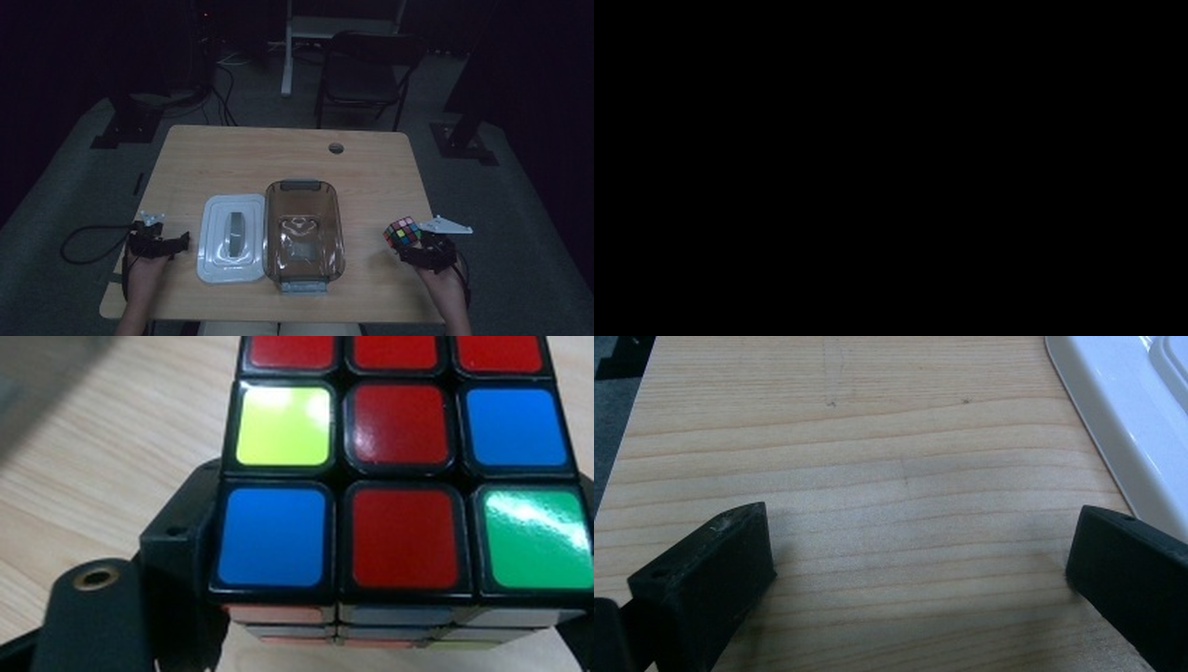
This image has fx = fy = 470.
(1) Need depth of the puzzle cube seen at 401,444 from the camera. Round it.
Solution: Approximately 8 centimeters.
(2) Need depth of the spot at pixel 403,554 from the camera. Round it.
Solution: Approximately 7 centimeters.
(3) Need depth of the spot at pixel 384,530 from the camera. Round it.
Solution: Approximately 7 centimeters.
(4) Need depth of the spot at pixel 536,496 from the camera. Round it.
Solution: Approximately 7 centimeters.
